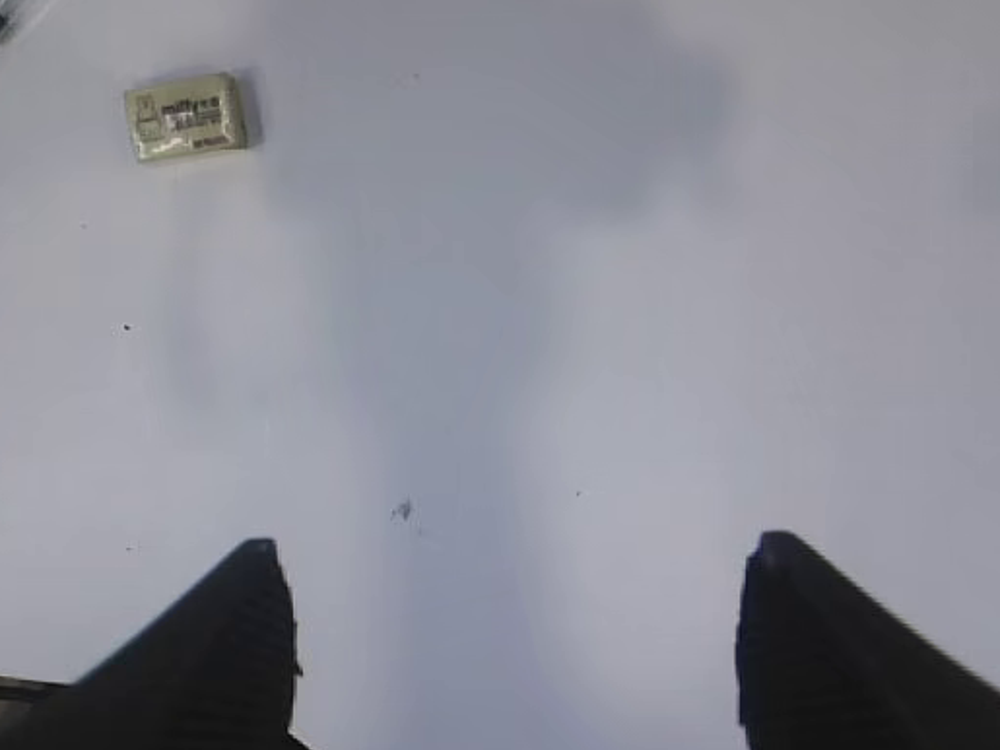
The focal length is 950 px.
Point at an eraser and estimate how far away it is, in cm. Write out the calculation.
Pixel: (187, 113)
Endpoints: (129, 127), (242, 108)
Size in the image = √((242 − 129)² + (127 − 108)²) = 115 px
True size ≈ 3.4 cm
Depth = focal length × true size ÷ size in the image = 950 × 3.4 ÷ 115 = 28.1 cm
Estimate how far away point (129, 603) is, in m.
0.325
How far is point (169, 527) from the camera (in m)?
0.320
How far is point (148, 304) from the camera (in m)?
0.309
